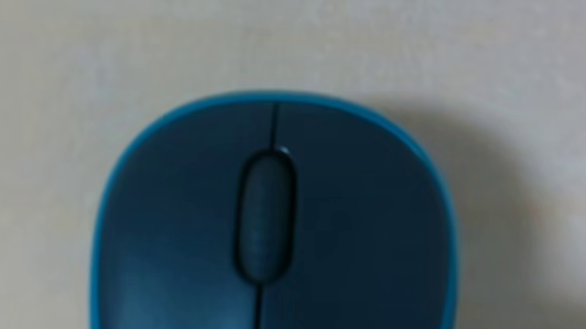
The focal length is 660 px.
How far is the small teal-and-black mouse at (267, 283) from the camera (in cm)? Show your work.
Actual span ≈ 5.8 cm
Opposite edges: (91, 283), (456, 285)
Apparent span = √((456 - 91)² + (285 - 283)²) = 365 px
Distance = focal length × actual span / apparent span = 660 × 5.8 / 365 = 10.5 cm
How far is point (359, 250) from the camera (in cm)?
10.2
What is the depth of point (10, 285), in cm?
17.9
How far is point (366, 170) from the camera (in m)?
0.11
